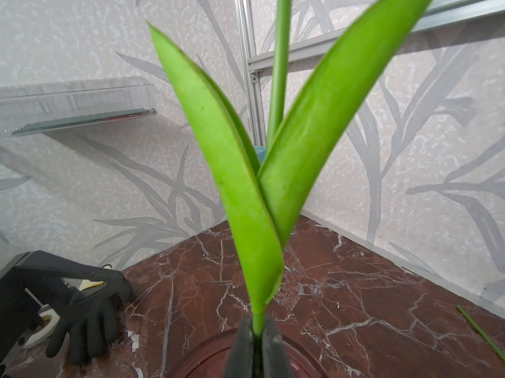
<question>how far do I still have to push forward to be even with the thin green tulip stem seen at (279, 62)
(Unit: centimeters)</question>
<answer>Close to 2.0 centimetres.</answer>
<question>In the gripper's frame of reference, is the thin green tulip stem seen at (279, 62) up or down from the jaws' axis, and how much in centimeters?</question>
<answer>A correction of 9.3 centimetres up.</answer>
